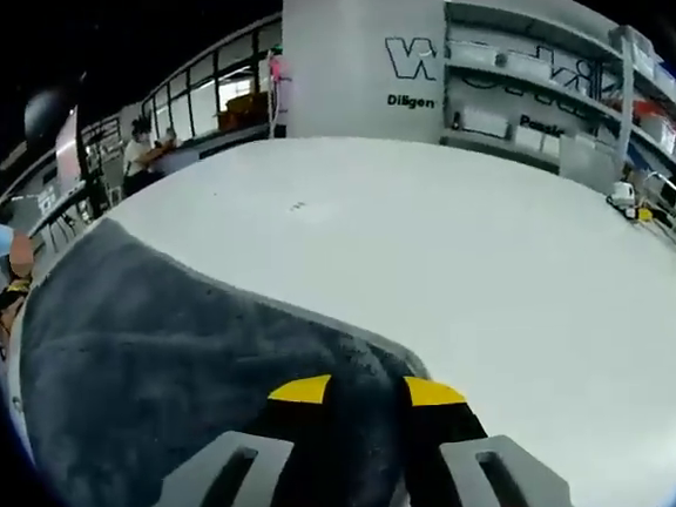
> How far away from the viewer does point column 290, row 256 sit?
8.6 in.
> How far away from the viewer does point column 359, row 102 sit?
85.6 in.
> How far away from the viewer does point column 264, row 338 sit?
5.2 in.
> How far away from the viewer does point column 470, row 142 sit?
69.6 in.
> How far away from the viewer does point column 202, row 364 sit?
4.6 in.
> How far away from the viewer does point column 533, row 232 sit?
9.1 in.
